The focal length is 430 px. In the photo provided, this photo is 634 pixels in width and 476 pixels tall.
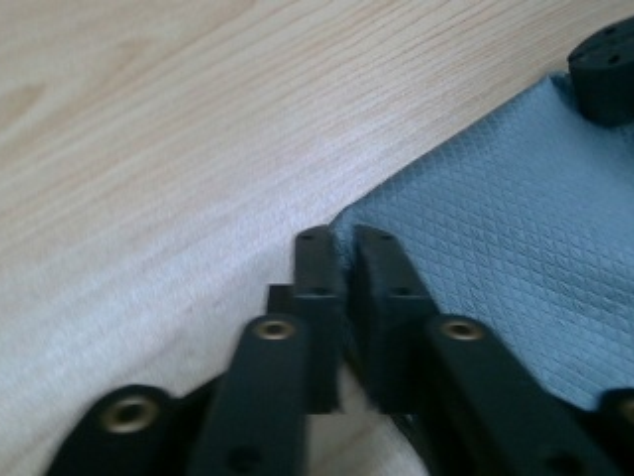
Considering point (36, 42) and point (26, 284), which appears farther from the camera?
point (36, 42)

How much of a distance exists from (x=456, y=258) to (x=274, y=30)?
0.346ft

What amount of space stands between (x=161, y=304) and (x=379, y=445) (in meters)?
0.064

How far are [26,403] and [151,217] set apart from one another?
0.178 feet

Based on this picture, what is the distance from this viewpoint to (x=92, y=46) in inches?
5.61

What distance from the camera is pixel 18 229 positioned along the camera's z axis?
115mm

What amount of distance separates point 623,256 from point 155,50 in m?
0.149

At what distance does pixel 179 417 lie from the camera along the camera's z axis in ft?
0.195

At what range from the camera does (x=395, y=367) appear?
77 millimetres

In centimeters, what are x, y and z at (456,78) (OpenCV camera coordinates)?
(4.8, -5.5, 14.9)

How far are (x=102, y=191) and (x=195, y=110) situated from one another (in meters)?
0.038

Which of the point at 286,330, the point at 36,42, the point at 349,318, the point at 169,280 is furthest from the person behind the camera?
the point at 36,42

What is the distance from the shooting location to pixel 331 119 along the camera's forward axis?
0.138 m

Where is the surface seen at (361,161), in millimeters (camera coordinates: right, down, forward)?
(13, -23, 132)

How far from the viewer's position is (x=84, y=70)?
13.8cm

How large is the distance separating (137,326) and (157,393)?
0.051m

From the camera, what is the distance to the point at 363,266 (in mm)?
87

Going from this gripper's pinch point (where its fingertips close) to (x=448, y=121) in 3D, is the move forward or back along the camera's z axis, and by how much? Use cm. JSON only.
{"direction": "forward", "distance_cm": 2.8}

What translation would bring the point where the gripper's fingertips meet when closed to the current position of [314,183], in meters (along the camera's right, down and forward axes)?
(-0.006, -0.024, 0.014)

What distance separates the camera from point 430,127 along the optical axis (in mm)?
140

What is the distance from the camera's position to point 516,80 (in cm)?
15.1

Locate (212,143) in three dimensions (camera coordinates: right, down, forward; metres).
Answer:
(-0.032, -0.029, 0.131)

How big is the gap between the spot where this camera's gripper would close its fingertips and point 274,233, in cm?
2.0

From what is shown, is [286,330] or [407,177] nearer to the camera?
[286,330]

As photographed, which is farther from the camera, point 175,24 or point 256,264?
point 175,24

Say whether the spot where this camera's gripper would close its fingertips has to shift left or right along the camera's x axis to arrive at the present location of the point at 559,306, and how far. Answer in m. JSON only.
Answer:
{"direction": "right", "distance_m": 0.049}

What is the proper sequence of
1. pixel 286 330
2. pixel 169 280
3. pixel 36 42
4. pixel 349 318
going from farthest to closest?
pixel 36 42, pixel 169 280, pixel 349 318, pixel 286 330
